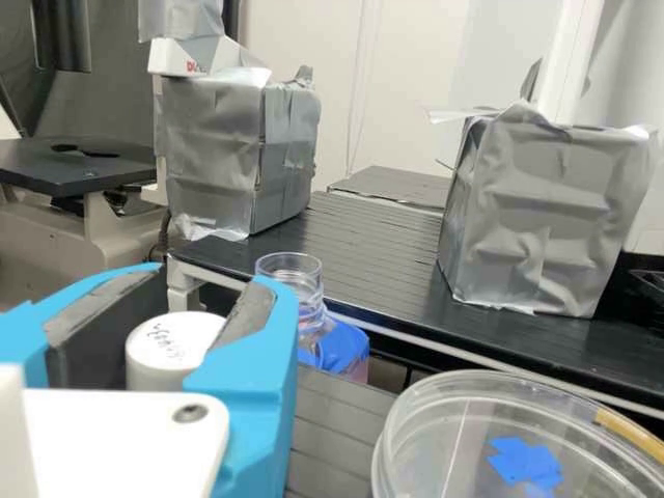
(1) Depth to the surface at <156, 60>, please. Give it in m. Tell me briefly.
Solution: The depth of the surface at <156, 60> is 0.327 meters.
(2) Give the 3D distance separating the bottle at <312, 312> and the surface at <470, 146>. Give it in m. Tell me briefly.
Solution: distance from the bottle at <312, 312> to the surface at <470, 146> is roughly 0.159 meters
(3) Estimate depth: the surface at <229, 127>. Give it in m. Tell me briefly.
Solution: In camera coordinates, the surface at <229, 127> has a depth of 0.338 meters.
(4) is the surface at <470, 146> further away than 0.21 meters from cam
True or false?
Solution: true
